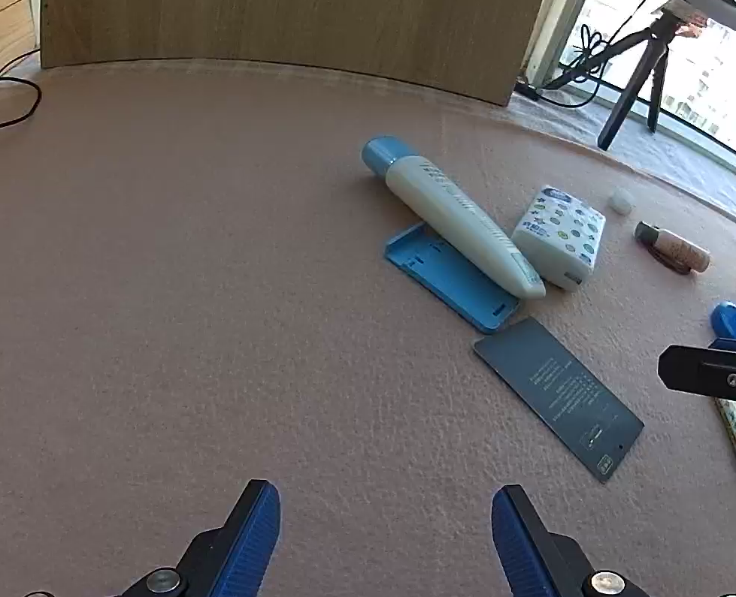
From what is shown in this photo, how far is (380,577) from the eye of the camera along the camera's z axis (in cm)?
15.6

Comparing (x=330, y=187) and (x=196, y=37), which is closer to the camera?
(x=330, y=187)

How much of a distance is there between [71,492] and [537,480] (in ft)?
0.689

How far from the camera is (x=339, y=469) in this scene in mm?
183

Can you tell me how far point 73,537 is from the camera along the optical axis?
0.468ft

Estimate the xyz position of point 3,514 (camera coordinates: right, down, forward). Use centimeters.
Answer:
(-16.3, 8.6, 13.9)

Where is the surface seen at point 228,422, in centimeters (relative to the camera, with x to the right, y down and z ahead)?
(-6.1, 5.2, 18.9)

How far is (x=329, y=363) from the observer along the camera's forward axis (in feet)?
0.709

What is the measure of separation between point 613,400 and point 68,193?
0.373 m

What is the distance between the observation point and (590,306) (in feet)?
0.896

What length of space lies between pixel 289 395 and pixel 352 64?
1.220 feet

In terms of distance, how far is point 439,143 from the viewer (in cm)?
36.7

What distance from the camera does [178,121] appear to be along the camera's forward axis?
340mm

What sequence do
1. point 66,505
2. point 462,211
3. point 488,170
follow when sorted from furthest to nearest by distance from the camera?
point 488,170
point 462,211
point 66,505

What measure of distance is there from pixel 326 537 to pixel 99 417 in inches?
4.51

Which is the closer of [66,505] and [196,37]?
[66,505]

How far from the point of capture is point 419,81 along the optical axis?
0.445 m

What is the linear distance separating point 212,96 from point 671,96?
2.074ft

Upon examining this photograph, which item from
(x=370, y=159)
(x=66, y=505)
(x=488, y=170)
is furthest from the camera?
(x=488, y=170)

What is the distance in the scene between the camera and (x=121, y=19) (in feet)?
1.284

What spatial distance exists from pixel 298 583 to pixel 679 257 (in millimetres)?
367

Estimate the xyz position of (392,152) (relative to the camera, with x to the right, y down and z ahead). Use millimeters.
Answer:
(15, -95, 287)
